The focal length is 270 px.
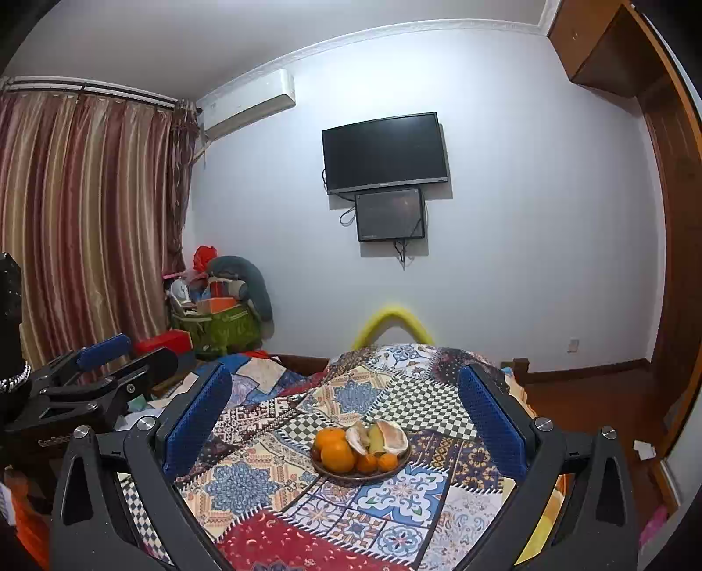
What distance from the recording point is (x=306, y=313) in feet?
6.11

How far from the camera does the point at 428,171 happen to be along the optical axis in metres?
1.35

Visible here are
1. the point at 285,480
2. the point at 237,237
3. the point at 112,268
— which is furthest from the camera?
the point at 237,237

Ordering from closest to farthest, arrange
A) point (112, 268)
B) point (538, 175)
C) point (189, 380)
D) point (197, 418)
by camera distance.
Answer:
1. point (197, 418)
2. point (189, 380)
3. point (538, 175)
4. point (112, 268)

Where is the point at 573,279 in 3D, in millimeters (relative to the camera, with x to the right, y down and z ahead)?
(1400, -71, 1209)

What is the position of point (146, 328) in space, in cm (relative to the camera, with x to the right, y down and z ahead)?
(-140.5, 26.7, 156.2)

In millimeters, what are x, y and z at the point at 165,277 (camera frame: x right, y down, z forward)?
(-1380, -109, 1795)

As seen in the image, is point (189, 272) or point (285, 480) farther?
point (189, 272)

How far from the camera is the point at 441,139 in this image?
128.0cm

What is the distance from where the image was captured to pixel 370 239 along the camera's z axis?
5.068ft

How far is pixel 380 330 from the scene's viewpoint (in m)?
1.70

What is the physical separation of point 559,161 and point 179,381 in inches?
93.15

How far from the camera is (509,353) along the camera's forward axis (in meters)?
1.44

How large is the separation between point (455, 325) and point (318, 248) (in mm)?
987

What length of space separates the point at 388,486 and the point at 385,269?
4.437ft

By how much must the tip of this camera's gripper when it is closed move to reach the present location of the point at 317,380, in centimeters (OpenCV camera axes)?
(-8.2, 25.1, 71.5)

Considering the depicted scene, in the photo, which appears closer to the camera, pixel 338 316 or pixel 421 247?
pixel 421 247

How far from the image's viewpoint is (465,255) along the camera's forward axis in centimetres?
143.9

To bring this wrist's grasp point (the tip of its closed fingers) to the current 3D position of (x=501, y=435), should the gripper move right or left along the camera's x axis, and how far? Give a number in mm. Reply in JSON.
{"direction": "right", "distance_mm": 55}

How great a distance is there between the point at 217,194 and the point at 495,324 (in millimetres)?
2238

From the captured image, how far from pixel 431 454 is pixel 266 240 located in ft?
5.71

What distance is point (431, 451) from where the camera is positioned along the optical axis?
0.43m

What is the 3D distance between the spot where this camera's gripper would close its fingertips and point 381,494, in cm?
36.5

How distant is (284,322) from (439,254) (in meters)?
1.16

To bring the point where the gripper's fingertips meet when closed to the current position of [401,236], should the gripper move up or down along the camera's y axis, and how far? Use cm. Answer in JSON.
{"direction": "up", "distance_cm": 34.0}

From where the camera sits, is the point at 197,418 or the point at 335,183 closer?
the point at 197,418

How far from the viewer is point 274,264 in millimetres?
1876
